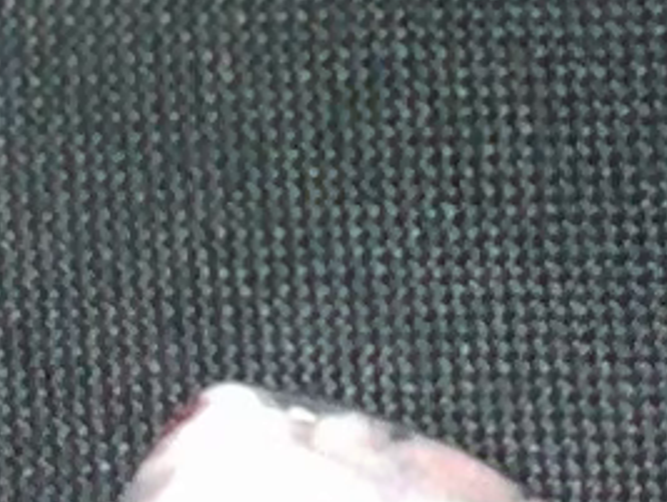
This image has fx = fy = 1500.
viewer distance to point 193,98 - 14 centimetres
measured depth of point 655,236 - 14 centimetres
est. distance point 415,21 to point 655,236 - 3 centimetres
